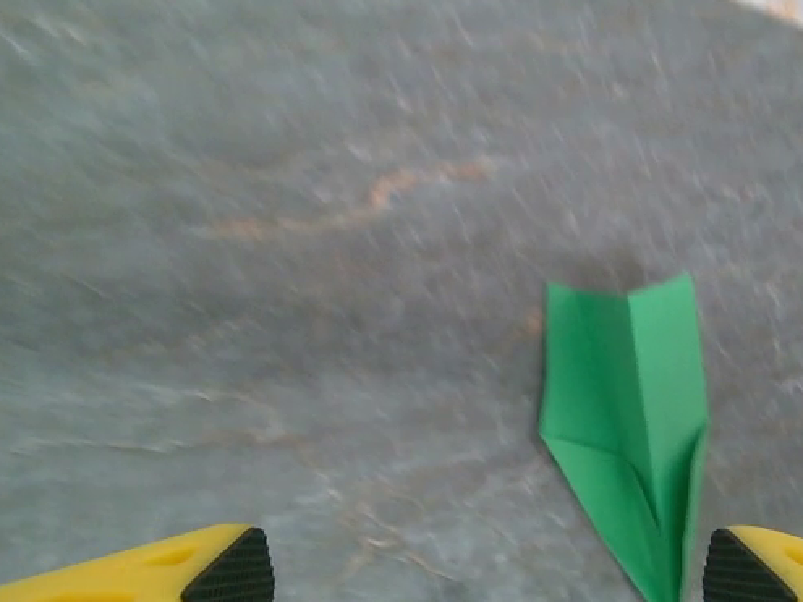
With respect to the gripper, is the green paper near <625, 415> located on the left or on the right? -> right
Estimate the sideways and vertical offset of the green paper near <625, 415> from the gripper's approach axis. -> 7.4 cm to the right / 12.3 cm down
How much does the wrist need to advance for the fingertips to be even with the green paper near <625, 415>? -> 21.7 cm
